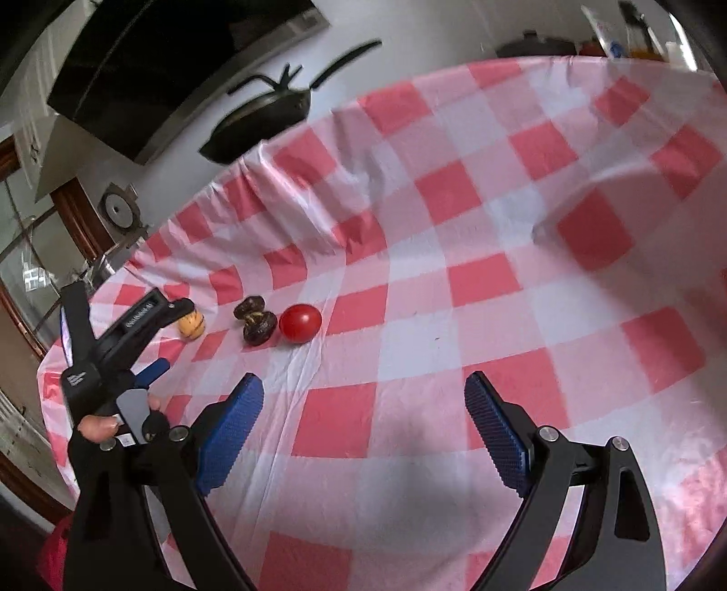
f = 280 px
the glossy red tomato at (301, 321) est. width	1.4 inches.
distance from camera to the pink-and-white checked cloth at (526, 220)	8.8 inches.
